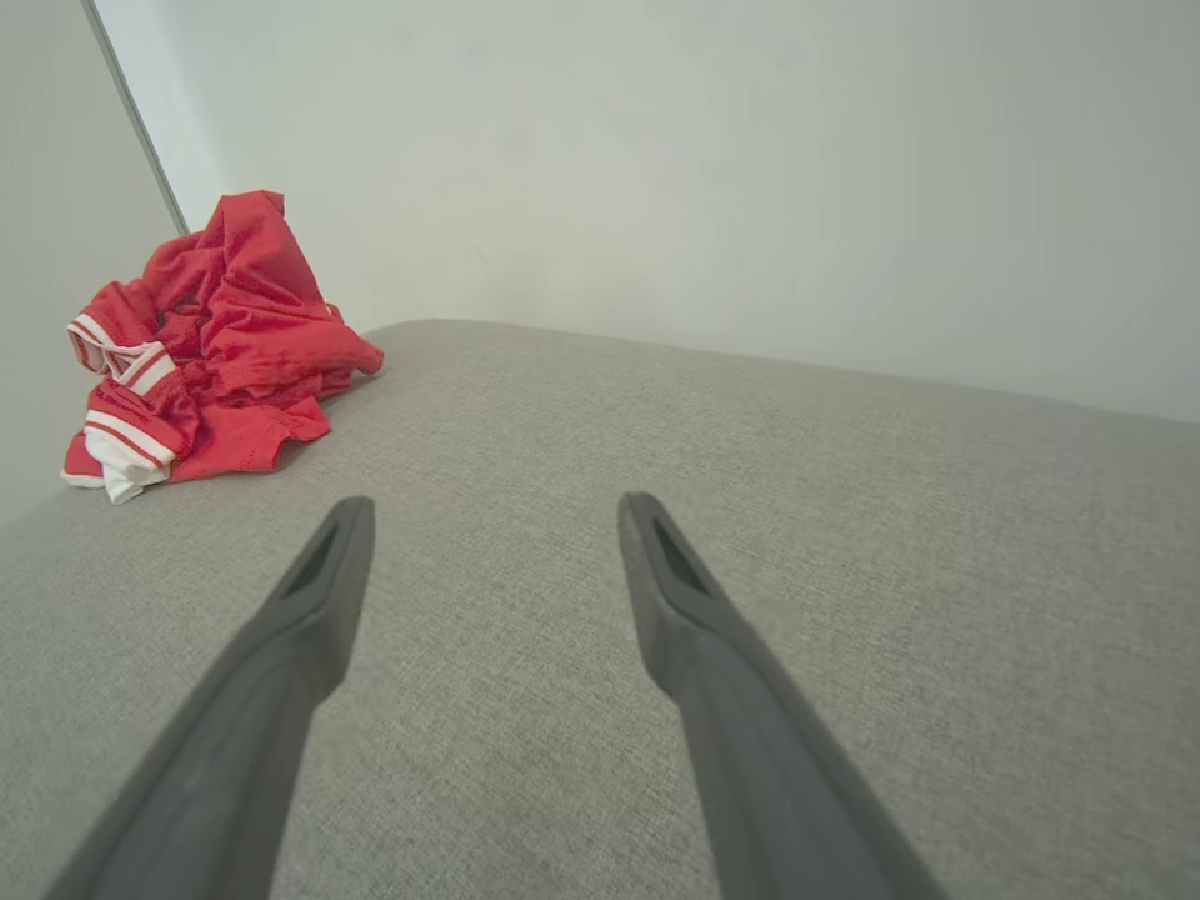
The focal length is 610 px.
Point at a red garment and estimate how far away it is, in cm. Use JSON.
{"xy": [220, 345], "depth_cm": 39.4}
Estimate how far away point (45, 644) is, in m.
0.291
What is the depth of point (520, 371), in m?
0.410
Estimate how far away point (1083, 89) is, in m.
0.338
